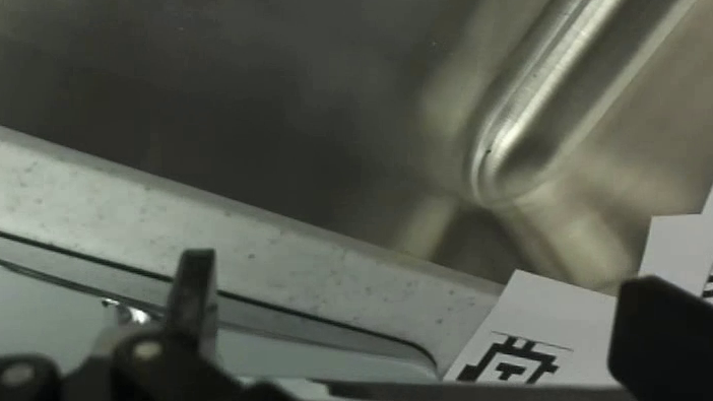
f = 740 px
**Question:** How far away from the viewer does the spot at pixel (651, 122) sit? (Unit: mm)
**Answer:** 390 millimeters, roughly.

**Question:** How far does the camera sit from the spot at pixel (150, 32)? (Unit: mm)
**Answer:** Close to 374 millimeters.

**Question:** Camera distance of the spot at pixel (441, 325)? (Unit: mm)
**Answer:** Its depth is about 322 millimeters.

